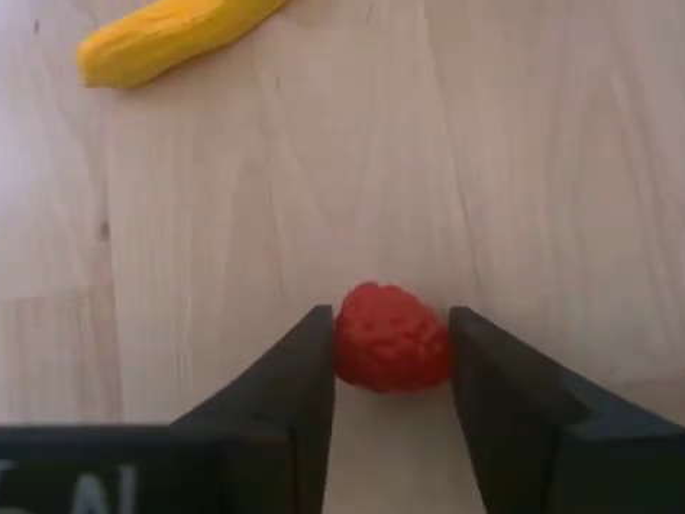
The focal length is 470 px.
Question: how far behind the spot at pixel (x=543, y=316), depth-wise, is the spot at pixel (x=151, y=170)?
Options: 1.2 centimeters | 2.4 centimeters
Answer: 2.4 centimeters

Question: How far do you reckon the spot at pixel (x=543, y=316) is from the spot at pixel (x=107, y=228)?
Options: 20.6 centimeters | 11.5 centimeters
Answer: 11.5 centimeters

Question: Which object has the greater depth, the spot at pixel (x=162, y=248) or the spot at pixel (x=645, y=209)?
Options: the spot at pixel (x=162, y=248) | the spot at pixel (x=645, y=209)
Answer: the spot at pixel (x=162, y=248)

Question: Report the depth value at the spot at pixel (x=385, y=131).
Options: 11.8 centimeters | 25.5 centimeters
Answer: 11.8 centimeters

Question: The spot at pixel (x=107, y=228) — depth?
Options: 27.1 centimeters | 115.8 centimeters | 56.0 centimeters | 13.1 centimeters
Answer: 13.1 centimeters

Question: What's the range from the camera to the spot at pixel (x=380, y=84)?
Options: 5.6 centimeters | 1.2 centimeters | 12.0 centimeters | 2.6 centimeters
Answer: 12.0 centimeters

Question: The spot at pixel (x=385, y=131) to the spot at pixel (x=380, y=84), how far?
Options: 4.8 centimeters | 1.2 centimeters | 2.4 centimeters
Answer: 1.2 centimeters

